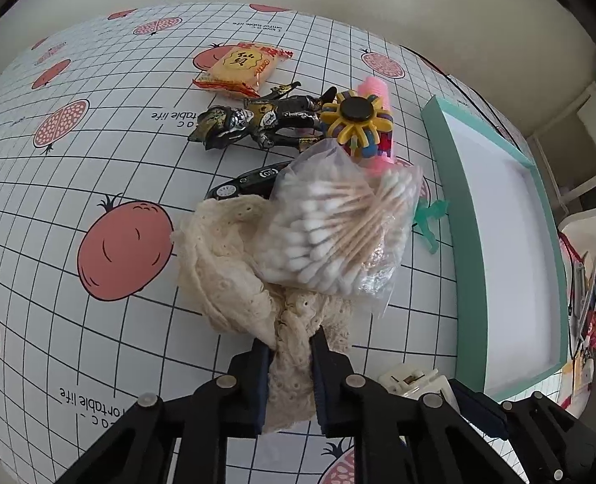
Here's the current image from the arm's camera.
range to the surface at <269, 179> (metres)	0.13
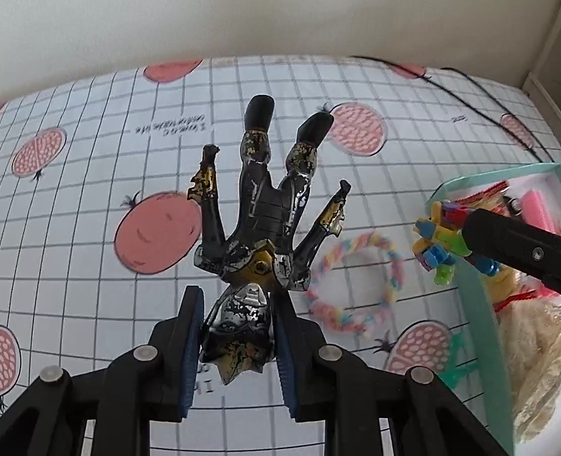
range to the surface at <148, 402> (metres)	0.06
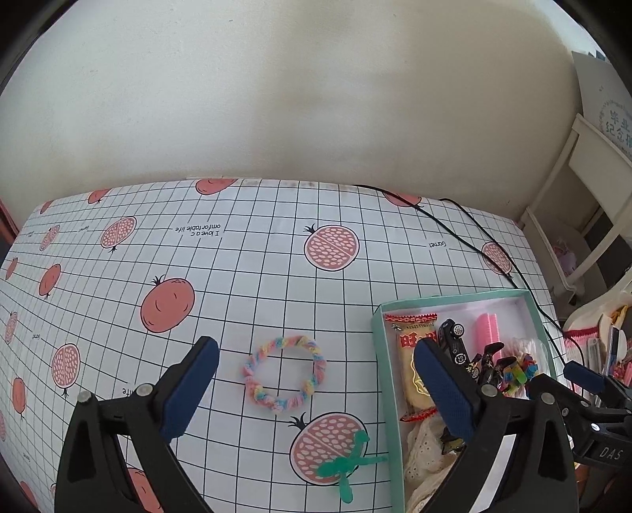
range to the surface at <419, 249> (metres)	0.29
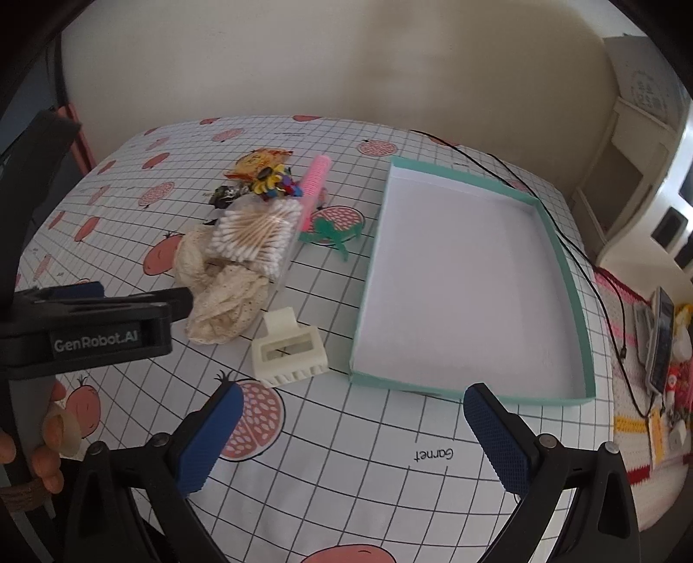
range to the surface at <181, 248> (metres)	0.21
